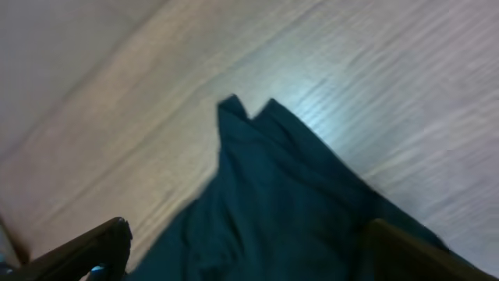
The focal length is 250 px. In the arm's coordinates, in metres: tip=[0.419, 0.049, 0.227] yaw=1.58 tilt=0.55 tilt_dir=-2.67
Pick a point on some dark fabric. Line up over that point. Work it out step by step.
Dark fabric: pixel (273, 223)
Where the gripper would land: (296, 179)
Offset right in the picture ≈ -0.029 m
Offset up in the picture ≈ -0.056 m
Picture right, in the arm's axes = (cos(yaw), sin(yaw)) = (cos(1.58), sin(1.58)) = (-0.009, 1.000)
Picture up, in the arm's axes = (-sin(yaw), cos(yaw)) = (-1.000, -0.009)
Move = offset right · picture right + offset up · picture up = -0.029 · (-0.009, 1.000) + (-0.056) · (-1.000, -0.009) = (0.056, -0.028) m
New position = tip + move = (0.419, 0.049) + (0.056, -0.028) = (0.475, 0.021) m
Length of the move = √(0.056² + (-0.028)²) = 0.063 m
Lined up before the move (within 0.02 m)? 0.063 ≥ 0.02, so no
